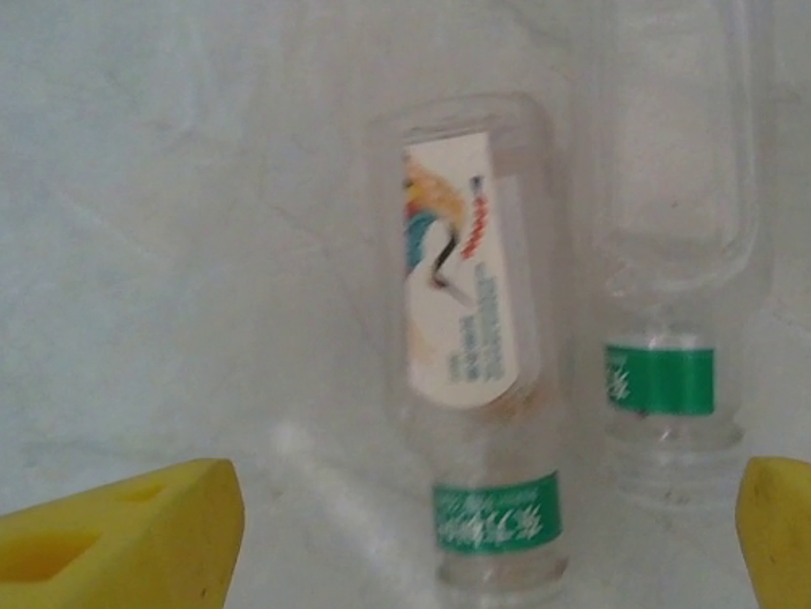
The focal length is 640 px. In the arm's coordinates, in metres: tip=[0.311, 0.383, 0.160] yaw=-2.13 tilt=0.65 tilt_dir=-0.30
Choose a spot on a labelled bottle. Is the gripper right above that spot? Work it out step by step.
Labelled bottle: pixel (467, 348)
Where the gripper would land: (550, 428)
Error right in the picture ≈ -0.021 m
Error up in the picture ≈ 0.022 m
Picture right, in the arm's axes = (cos(yaw), sin(yaw)) = (cos(-2.13), sin(-2.13)) = (-0.531, -0.848)
Picture up, in the arm's axes = (-sin(yaw), cos(yaw)) = (0.848, -0.531)
Move = error right · picture right + error up · picture up = -0.021 · (-0.531, -0.848) + 0.022 · (0.848, -0.531) = (0.030, 0.006) m
New position = tip + move = (0.311, 0.383) + (0.030, 0.006) = (0.341, 0.389) m
Length of the move = √(0.030² + 0.006²) = 0.031 m
Lined up (within 0.02 m)? 0.031 ≥ 0.02, so no
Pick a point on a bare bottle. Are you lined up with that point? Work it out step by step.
Bare bottle: pixel (675, 185)
Where the gripper would land: (550, 428)
Error right in the picture ≈ 0.037 m
Error up in the picture ≈ 0.066 m
Picture right, in the arm's axes = (cos(yaw), sin(yaw)) = (cos(-2.13), sin(-2.13)) = (-0.531, -0.848)
Picture up, in the arm's axes = (-sin(yaw), cos(yaw)) = (0.848, -0.531)
Move = error right · picture right + error up · picture up = 0.037 · (-0.531, -0.848) + 0.066 · (0.848, -0.531) = (0.036, -0.066) m
New position = tip + move = (0.311, 0.383) + (0.036, -0.066) = (0.347, 0.317) m
Length of the move = √(0.036² + (-0.066)²) = 0.075 m
Lined up (within 0.02 m)? 0.075 ≥ 0.02, so no
